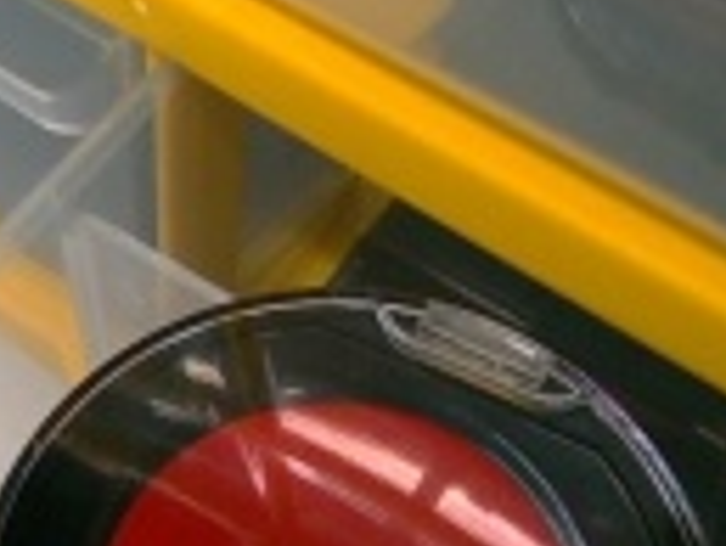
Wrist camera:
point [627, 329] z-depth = 13.1 cm.
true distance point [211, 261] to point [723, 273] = 7.1 cm.
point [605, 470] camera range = 8.9 cm.
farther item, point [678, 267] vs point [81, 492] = Point [678, 267].
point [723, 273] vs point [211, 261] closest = Point [723, 273].
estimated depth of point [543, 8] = 11.7 cm.
